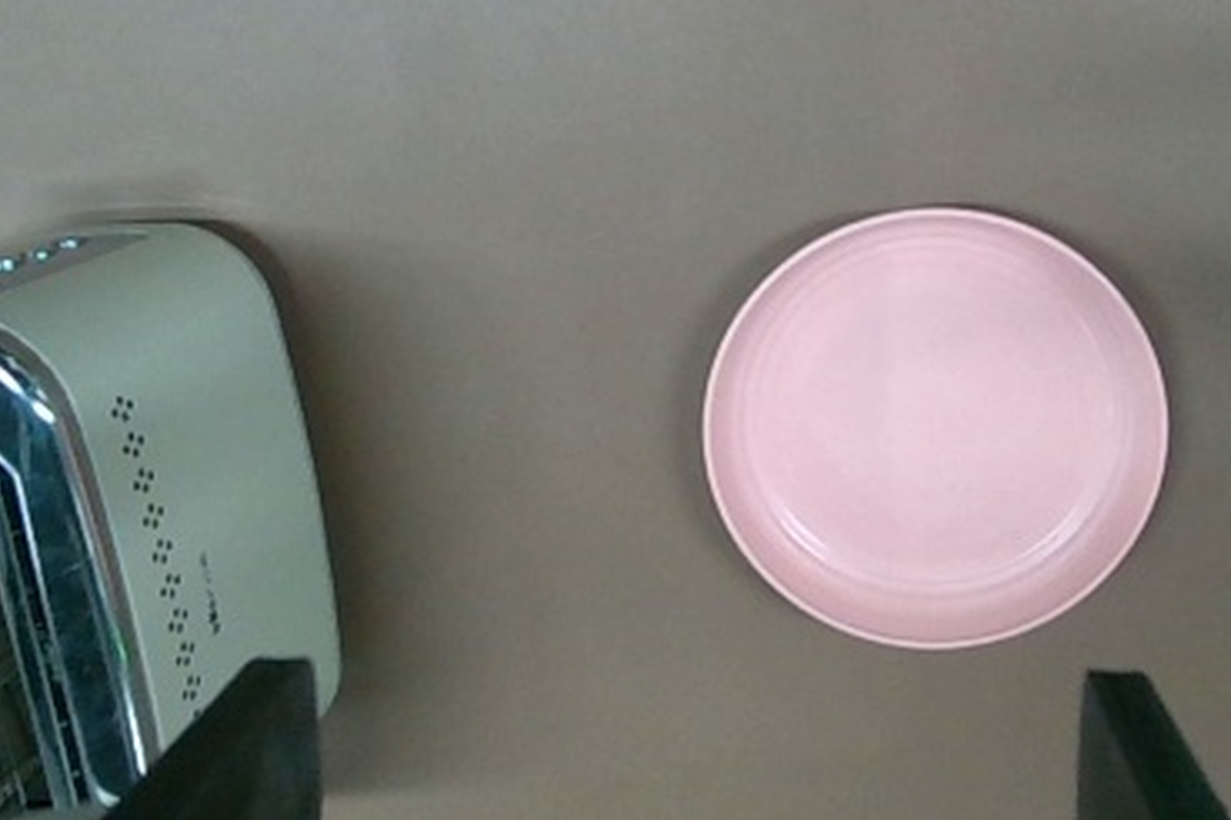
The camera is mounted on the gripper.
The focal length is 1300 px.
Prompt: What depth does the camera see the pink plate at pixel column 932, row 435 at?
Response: Estimated at 57.7 cm.

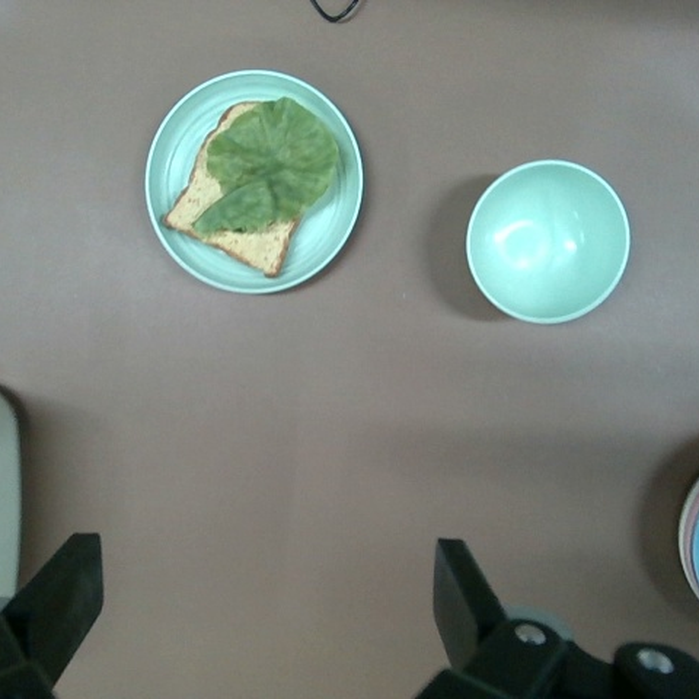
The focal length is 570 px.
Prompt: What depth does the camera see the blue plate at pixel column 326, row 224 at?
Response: Estimated at 52.4 cm.

